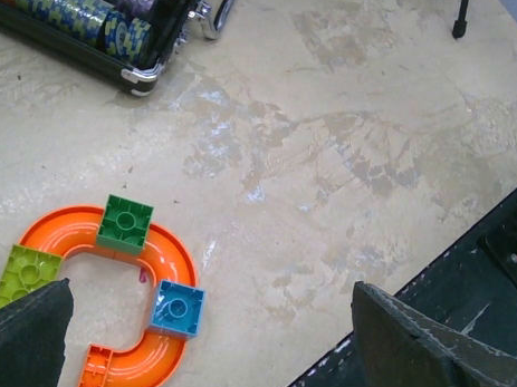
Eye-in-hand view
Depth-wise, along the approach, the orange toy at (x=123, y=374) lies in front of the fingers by 0.048 meters.
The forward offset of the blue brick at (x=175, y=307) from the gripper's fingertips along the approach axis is 0.089 meters.
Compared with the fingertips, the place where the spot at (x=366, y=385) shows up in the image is lower.
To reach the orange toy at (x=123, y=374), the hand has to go left.
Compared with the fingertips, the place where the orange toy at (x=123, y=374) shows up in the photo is lower.
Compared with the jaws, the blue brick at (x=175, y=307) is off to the left.
